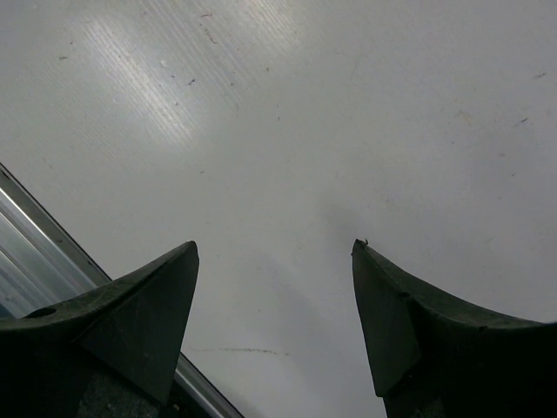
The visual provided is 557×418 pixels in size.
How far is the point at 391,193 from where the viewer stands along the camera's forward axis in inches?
11.54

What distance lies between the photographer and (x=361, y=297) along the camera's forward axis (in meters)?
0.131

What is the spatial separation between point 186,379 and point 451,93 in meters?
0.361

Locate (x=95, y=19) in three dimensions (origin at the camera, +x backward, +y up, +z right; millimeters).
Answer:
(-271, 151, -153)

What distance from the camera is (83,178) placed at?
302 millimetres

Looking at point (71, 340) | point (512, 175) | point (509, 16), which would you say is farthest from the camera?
point (512, 175)

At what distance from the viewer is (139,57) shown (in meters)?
0.277

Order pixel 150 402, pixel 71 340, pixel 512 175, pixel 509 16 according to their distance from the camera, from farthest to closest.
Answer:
pixel 512 175
pixel 509 16
pixel 150 402
pixel 71 340

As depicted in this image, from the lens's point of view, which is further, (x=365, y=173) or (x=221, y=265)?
(x=221, y=265)

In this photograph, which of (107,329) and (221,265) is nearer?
(107,329)

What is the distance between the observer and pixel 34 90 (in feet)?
0.939

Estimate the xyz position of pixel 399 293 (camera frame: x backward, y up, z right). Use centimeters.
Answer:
(-8.8, -2.2, 2.9)

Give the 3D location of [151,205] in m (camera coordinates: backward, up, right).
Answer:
(-0.305, 0.001, -0.120)

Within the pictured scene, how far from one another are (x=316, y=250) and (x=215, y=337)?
13.4 cm

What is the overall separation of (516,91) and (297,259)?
0.227 meters

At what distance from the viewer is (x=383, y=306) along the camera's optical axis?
10.0cm

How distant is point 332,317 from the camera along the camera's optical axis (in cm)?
32.2

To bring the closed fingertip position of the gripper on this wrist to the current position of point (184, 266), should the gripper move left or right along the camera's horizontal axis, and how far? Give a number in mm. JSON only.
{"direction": "left", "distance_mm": 33}

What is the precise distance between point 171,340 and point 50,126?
0.267 m

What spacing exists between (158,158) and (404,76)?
0.705 feet

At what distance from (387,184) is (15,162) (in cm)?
32.9

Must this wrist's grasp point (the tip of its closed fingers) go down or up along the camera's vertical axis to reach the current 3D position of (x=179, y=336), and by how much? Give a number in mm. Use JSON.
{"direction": "down", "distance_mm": 29}

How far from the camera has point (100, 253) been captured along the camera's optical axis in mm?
318

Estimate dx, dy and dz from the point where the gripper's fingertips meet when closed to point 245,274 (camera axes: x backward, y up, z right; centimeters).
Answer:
(-16.8, -4.4, -3.1)

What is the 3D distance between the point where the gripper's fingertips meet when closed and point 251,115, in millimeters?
166

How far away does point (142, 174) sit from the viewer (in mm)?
299
